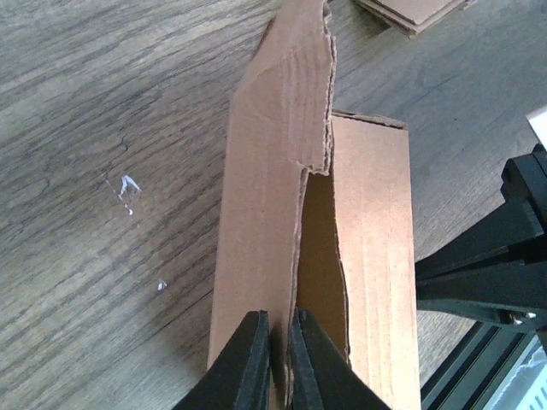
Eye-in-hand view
Depth comparison between the spot at pixel [402, 77] and the paper box at [367, 222]: which is farther? spot at pixel [402, 77]
How far away does the spot at pixel [44, 147] sit from the point where this was shot in millimeters? A rough figure will do. 181
What depth does the camera see the spot at pixel [387, 46] at in millimeters? A rough figure will do. 274
